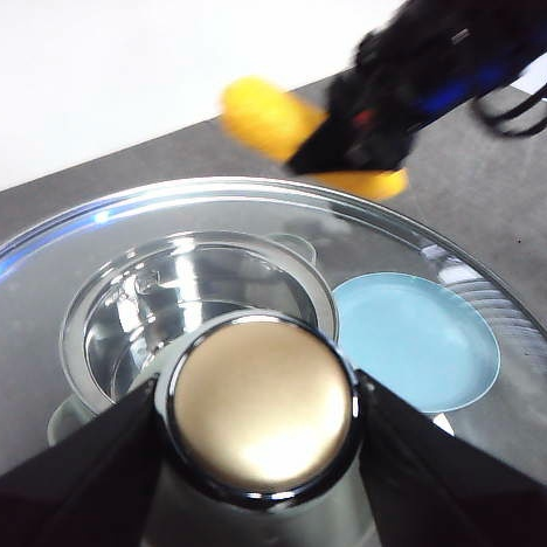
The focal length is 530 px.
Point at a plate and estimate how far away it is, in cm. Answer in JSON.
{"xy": [414, 339], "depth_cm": 60.4}
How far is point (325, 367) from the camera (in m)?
0.11
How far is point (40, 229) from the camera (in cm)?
20.7
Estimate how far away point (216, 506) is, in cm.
11.1
